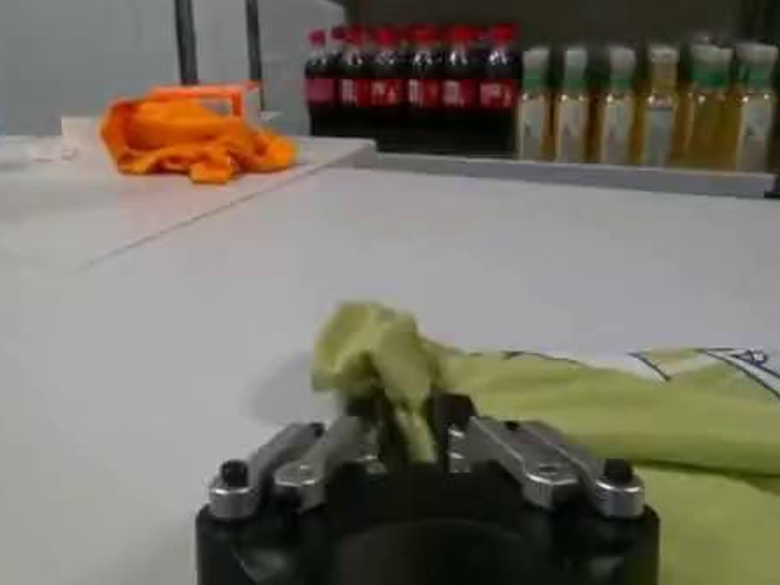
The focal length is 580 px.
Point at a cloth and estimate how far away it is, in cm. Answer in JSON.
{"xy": [162, 134], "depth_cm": 71.8}
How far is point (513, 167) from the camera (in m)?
1.081
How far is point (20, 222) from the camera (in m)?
0.489
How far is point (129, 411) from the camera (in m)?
0.230
